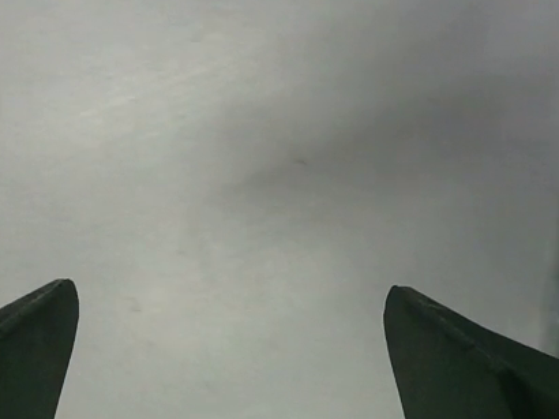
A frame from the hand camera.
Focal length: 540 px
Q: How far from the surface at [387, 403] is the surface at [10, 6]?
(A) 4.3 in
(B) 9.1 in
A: (B) 9.1 in
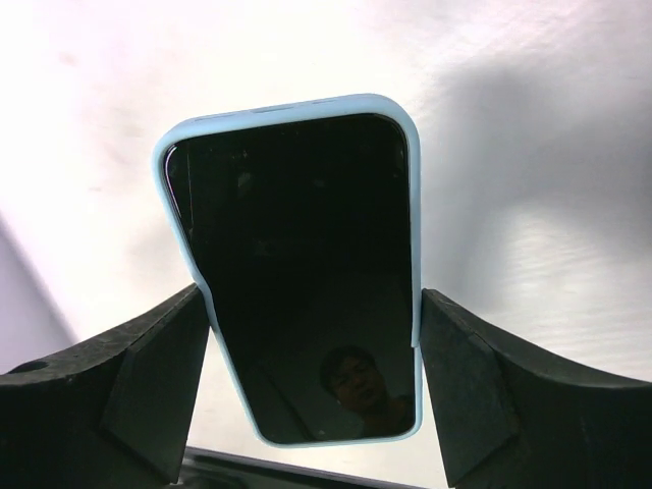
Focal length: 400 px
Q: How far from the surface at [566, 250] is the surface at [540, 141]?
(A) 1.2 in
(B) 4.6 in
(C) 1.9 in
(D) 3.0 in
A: (C) 1.9 in
